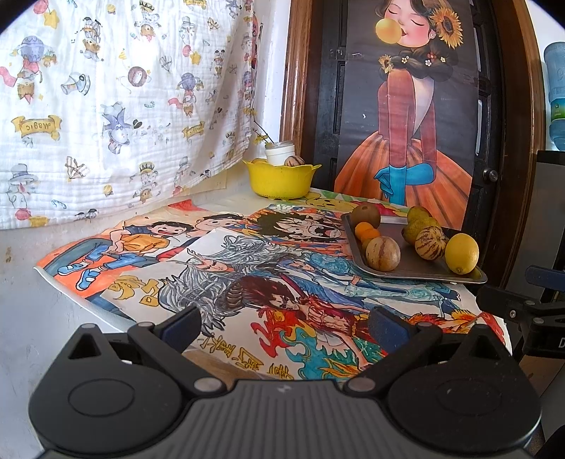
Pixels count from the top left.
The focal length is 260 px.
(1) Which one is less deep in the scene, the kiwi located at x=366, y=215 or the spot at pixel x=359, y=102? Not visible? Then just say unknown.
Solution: The kiwi located at x=366, y=215.
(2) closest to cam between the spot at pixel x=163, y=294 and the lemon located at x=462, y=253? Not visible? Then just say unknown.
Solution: The spot at pixel x=163, y=294.
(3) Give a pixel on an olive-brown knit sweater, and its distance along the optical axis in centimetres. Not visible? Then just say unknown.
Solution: unknown
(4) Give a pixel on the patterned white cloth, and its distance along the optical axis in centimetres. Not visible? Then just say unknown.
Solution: x=106, y=106, 25.4 cm
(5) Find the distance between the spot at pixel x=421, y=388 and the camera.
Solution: 5.2 cm.
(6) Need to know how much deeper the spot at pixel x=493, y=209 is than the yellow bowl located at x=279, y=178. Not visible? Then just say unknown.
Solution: 20.8 cm.
